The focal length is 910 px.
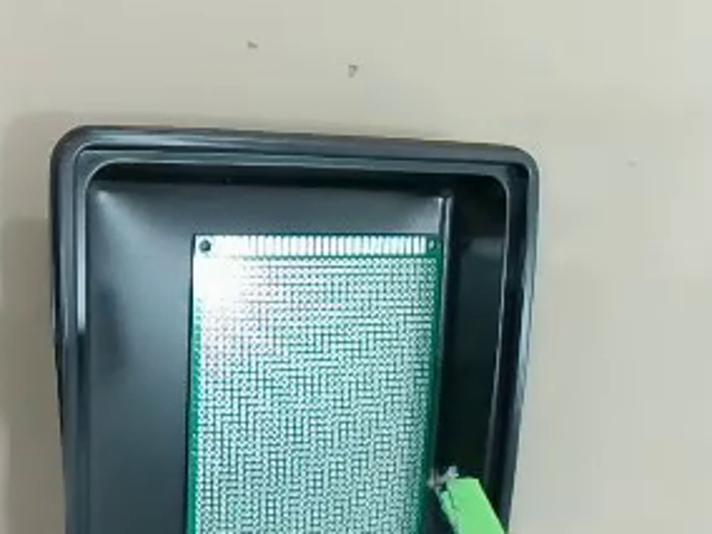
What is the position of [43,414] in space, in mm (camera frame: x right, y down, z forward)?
(-83, 41, 233)

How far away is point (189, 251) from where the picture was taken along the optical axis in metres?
0.25

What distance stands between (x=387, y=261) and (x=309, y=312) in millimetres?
29

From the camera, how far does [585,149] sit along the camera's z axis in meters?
0.31

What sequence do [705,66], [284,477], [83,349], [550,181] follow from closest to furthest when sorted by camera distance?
[83,349] → [284,477] → [550,181] → [705,66]

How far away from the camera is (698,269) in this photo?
34.6 cm

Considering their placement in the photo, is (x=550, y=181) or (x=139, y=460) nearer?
(x=139, y=460)

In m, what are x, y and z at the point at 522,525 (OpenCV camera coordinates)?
(0.062, 0.093, 0.318)

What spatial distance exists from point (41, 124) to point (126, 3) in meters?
0.04

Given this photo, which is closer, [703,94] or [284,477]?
[284,477]

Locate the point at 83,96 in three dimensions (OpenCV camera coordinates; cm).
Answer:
(-7.1, -4.5, 22.9)

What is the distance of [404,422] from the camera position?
0.29 metres

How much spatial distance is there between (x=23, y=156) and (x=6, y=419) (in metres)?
0.07

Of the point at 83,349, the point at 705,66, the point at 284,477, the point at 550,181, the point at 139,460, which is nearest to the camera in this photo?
the point at 83,349

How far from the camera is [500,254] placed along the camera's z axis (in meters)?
0.27

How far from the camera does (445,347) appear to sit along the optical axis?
28.8cm

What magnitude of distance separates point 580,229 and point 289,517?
13.9 centimetres

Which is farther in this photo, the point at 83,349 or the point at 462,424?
the point at 462,424

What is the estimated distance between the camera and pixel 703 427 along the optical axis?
1.180 feet

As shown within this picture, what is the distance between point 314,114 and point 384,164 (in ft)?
0.11

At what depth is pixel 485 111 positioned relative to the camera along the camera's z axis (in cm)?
28.8

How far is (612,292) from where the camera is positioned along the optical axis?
32.4cm
